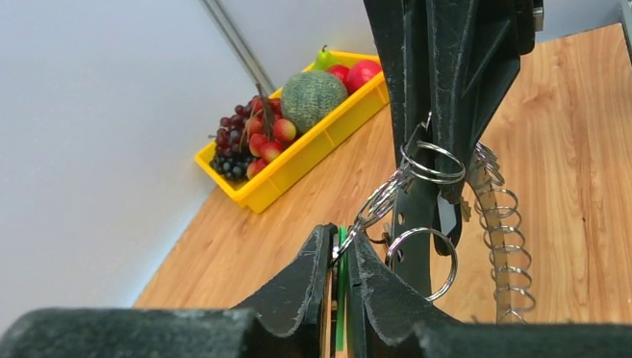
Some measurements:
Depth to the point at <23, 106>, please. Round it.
about 0.62 m

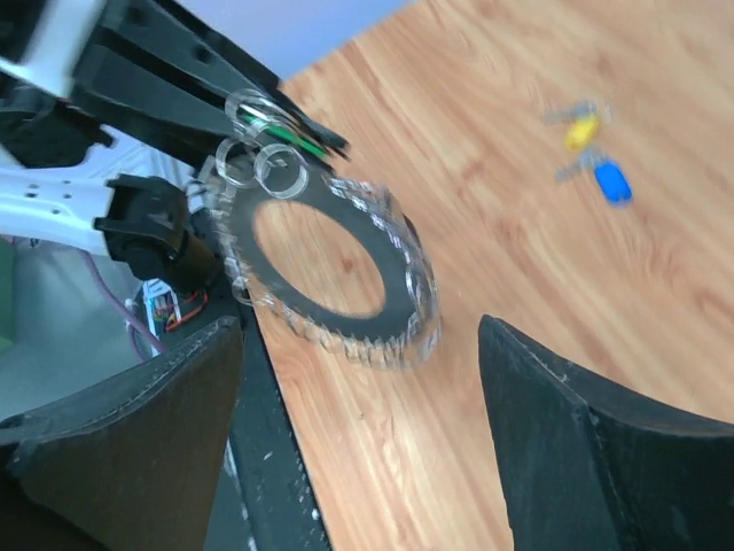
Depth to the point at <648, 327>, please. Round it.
about 0.40 m

